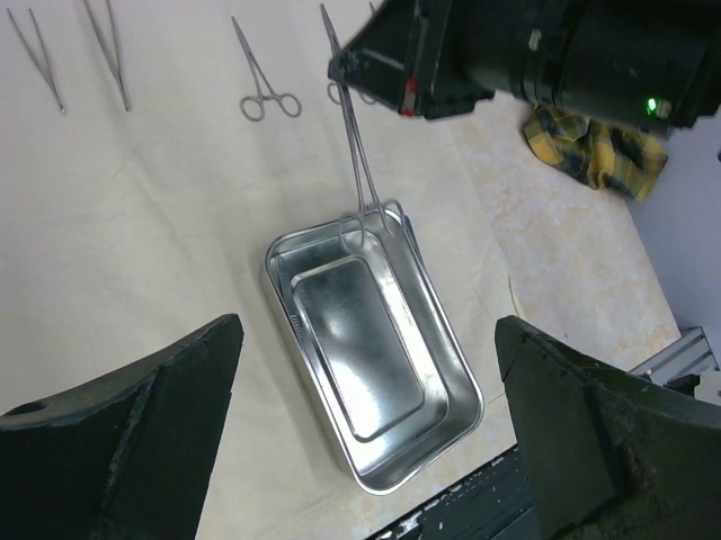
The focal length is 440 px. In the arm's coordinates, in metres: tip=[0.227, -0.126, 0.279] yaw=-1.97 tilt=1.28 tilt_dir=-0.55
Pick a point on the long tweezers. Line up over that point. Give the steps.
Long tweezers: pixel (46, 70)
Spot straight below the gripper: (231, 394)
Gap right in the picture ≈ -0.187 m
Gap up in the picture ≈ 0.259 m
Picture right, in the arm's axes = (cos(yaw), sin(yaw)) = (cos(-1.97), sin(-1.97)) = (-0.389, -0.921)
Picture up, in the arm's axes = (-sin(yaw), cos(yaw)) = (0.921, -0.389)
Move = gap right * picture right + gap up * picture up = -0.187 * (-0.389, -0.921) + 0.259 * (0.921, -0.389) = (0.311, 0.071) m
Goal = tip + move = (0.227, -0.126) + (0.311, 0.071) = (0.538, -0.055) m
Distance to move = sqrt(0.311^2 + 0.071^2) = 0.319 m
Lined up to begin with (within 0.02 m)? 0.319 >= 0.02, so no
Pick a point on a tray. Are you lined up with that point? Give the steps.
Tray: pixel (394, 393)
Spot straight below the gripper: (231, 394)
Gap right in the picture ≈ 0.162 m
Gap up in the picture ≈ 0.011 m
Picture right, in the arm's axes = (cos(yaw), sin(yaw)) = (cos(-1.97), sin(-1.97)) = (-0.389, -0.921)
Picture up, in the arm's axes = (-sin(yaw), cos(yaw)) = (0.921, -0.389)
Move = gap right * picture right + gap up * picture up = 0.162 * (-0.389, -0.921) + 0.011 * (0.921, -0.389) = (-0.053, -0.153) m
Goal = tip + move = (0.227, -0.126) + (-0.053, -0.153) = (0.174, -0.279) m
Distance to move = sqrt((-0.053)^2 + (-0.153)^2) = 0.162 m
Lined up (within 0.02 m)? 0.162 >= 0.02, so no
